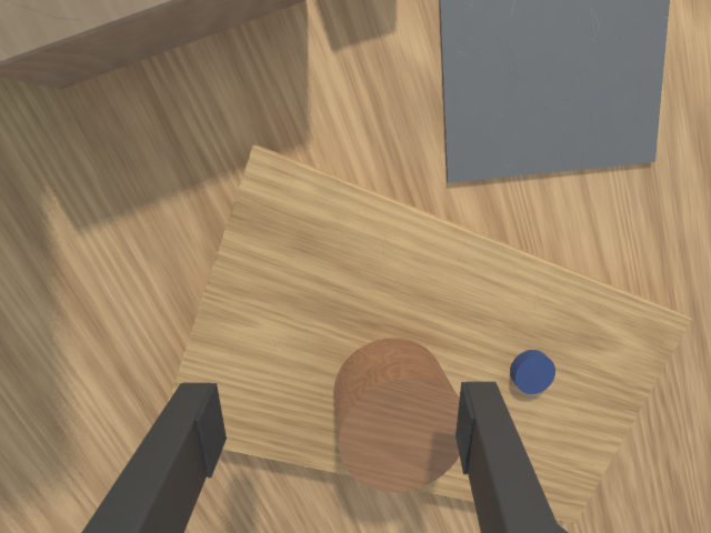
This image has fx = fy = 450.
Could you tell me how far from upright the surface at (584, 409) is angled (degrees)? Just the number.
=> 90
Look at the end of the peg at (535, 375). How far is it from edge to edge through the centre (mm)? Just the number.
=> 20
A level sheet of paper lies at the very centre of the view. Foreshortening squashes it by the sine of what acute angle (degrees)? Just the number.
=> 73
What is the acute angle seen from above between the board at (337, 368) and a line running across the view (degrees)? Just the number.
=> 21
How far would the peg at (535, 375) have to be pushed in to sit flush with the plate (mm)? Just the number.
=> 6
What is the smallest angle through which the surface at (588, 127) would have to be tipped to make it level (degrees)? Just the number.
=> 0
